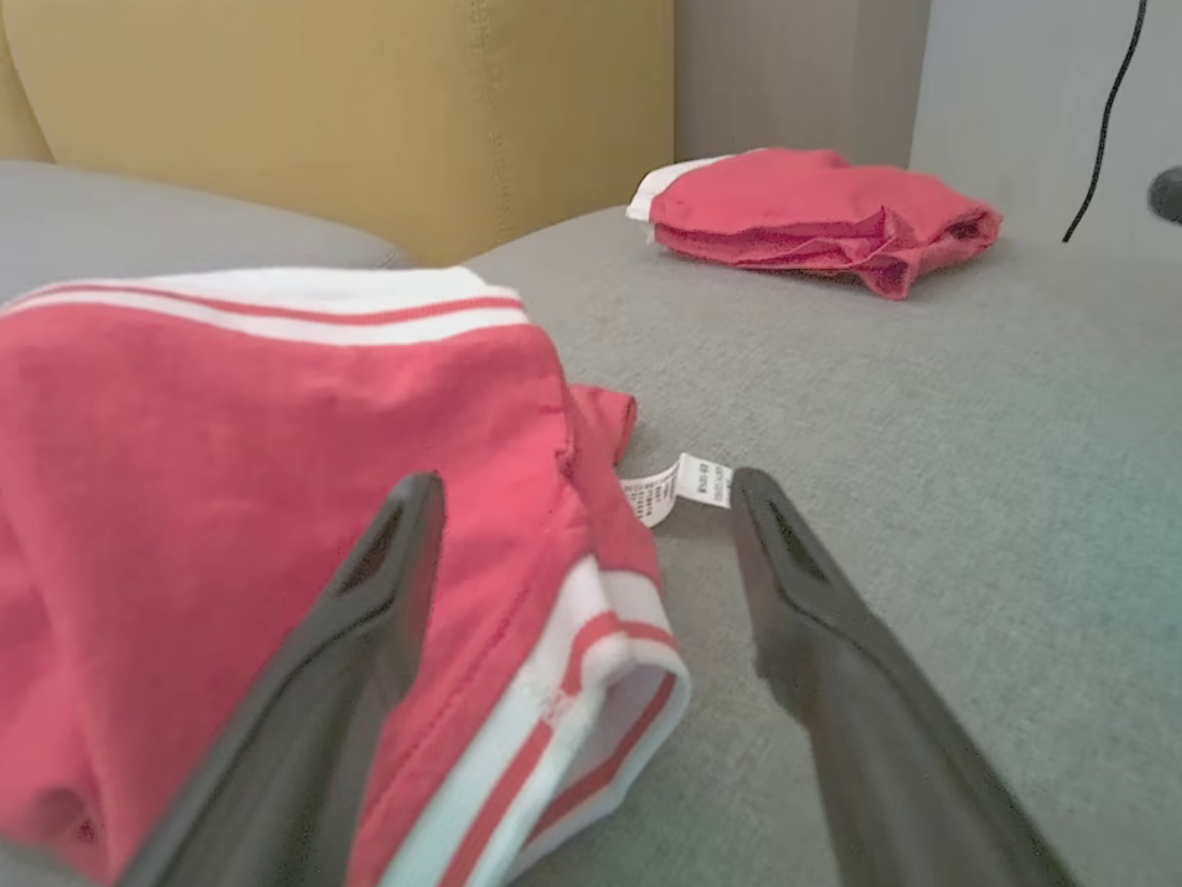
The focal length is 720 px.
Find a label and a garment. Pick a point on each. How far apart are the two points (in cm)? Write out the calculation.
Label: at (696, 479), depth ≈ 20.1 cm
Garment: at (776, 207), depth ≈ 36.7 cm
Gap across the image ≈ 14.6 cm
Depth gap = 36.7 - 20.1 = 16.6 cm
Distance = √(gap across the image² + depth gap²) = √(14.6² + 16.6²) = 22.1 cm
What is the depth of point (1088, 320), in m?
0.316
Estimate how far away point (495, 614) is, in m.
0.107
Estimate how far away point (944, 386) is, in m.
0.265
